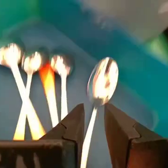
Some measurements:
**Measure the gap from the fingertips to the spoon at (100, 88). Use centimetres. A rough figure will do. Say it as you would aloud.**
Eight centimetres

